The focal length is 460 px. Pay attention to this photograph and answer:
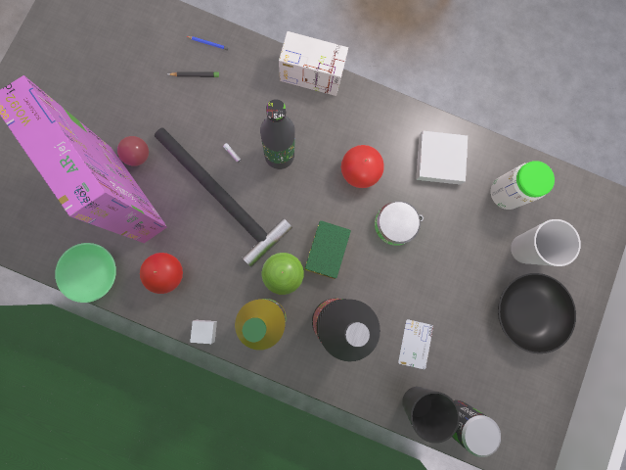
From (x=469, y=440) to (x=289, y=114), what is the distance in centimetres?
68.3

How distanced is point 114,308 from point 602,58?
1909 mm

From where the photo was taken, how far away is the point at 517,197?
849 millimetres

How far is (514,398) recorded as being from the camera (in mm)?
888

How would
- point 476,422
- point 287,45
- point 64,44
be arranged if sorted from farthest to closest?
point 64,44 > point 287,45 > point 476,422

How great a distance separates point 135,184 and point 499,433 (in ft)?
2.564

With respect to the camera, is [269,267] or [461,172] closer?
[269,267]

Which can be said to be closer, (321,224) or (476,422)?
(476,422)

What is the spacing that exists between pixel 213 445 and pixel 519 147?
2.864 ft

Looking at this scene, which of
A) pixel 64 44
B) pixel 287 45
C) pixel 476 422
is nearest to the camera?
pixel 476 422

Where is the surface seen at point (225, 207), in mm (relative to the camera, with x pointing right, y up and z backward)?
(-169, 54, -889)

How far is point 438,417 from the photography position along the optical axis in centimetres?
83.1

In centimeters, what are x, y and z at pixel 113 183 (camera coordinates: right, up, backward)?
(-29.8, 7.7, -68.9)

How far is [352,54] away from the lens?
171.4 cm

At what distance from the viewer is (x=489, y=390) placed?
0.887m

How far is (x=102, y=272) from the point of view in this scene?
2.878 feet

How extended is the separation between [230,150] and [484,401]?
695mm

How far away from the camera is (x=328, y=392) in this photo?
872 millimetres

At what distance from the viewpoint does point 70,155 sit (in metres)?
0.600

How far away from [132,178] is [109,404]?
44.7 cm

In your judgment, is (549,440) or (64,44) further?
(64,44)

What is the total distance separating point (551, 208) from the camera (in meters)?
0.941

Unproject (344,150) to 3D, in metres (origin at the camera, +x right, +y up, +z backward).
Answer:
(0.065, 0.172, -0.936)
